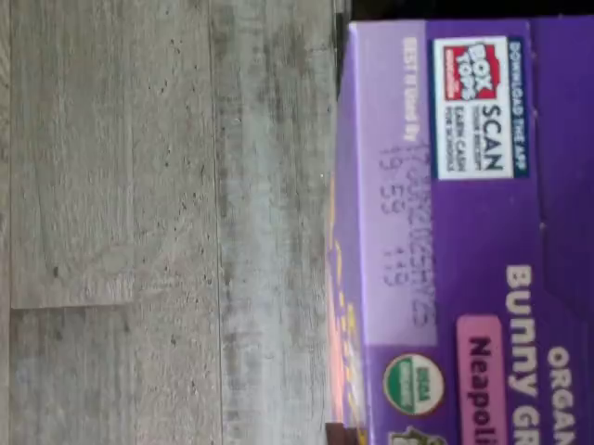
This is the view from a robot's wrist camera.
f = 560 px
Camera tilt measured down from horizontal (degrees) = 83
